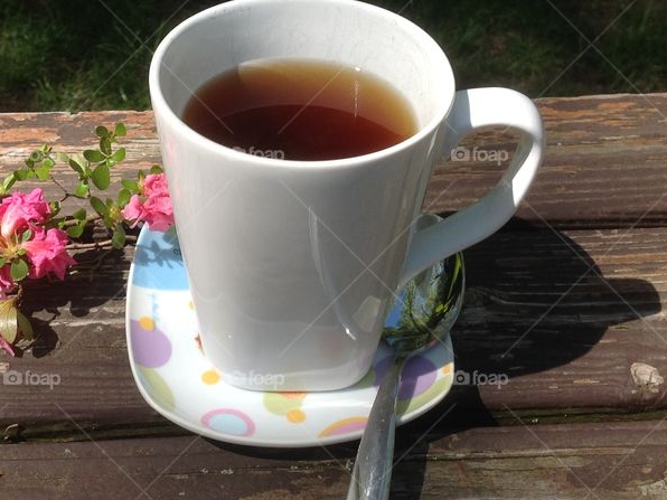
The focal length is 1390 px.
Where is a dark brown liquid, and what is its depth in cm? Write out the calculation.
Position in the image: (300, 111)
Edge pixels: (186, 106), (412, 115)
Size in pixels = sqrt((412 - 186)**2 + (115 - 106)**2) = 226 px
Real size ~ 6.9 cm
Depth = focal length * real size / size in pixels = 1390 * 6.9 / 226 = 42.4 cm
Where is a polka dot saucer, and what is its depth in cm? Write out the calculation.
Position in the image: (235, 406)
Edge pixels: (125, 326), (405, 422)
Size in pixels = sqrt((405 - 125)**2 + (422 - 326)**2) = 296 px
Real size ~ 9.2 cm
Depth = focal length * real size / size in pixels = 1390 * 9.2 / 296 = 43.2 cm
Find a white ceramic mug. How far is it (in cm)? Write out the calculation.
Position in the image: (317, 215)
Edge pixels: (263, 389), (370, 7)
Size in pixels = sqrt((370 - 263)**2 + (389 - 7)**2) = 397 px
Real size ~ 11.4 cm
Depth = focal length * real size / size in pixels = 1390 * 11.4 / 397 = 39.9 cm
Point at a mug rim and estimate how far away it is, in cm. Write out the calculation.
Position in the image: (298, 163)
Edge pixels: (148, 76), (454, 87)
Size in pixels = sqrt((454 - 148)**2 + (87 - 76)**2) = 306 px
Real size ~ 8.5 cm
Depth = focal length * real size / size in pixels = 1390 * 8.5 / 306 = 38.6 cm
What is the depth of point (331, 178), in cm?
36.1
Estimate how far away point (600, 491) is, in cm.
40.8
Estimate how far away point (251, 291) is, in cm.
39.9
